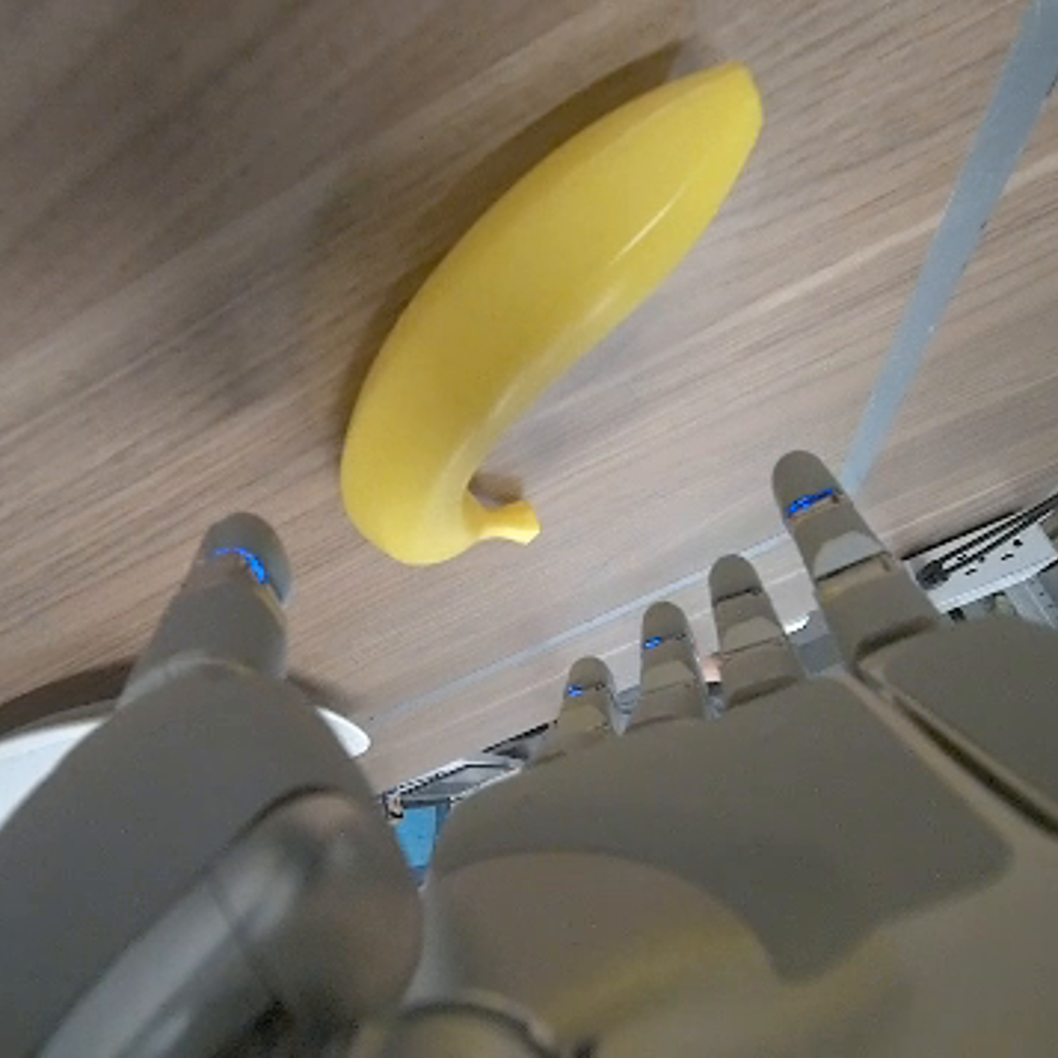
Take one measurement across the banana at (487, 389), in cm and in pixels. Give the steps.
Actual span ≈ 13.7 cm
Endpoints: (392, 558), (658, 86)
Span in pixels = sqrt((658 - 392)^2 + (558 - 86)^2) = 542 px
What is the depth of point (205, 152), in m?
0.121
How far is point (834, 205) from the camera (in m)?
0.184
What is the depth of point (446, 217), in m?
0.148
